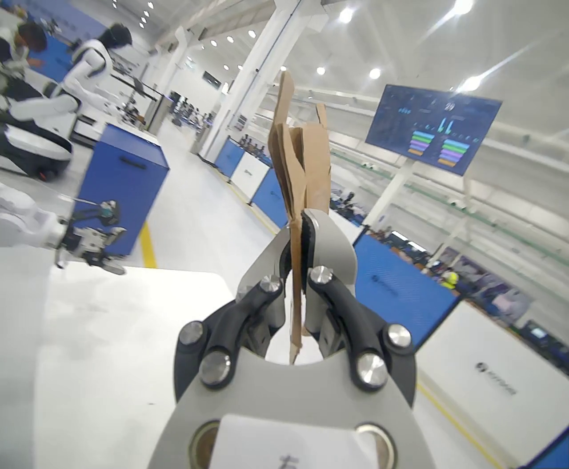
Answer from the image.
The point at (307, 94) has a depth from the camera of 6.33m.
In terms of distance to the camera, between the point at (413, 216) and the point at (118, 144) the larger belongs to the point at (413, 216).
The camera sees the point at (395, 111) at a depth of 3.47m.
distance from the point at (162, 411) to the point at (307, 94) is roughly 7.32m
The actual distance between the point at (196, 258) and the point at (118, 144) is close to 1.37m.
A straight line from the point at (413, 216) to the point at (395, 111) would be 2.34m long.
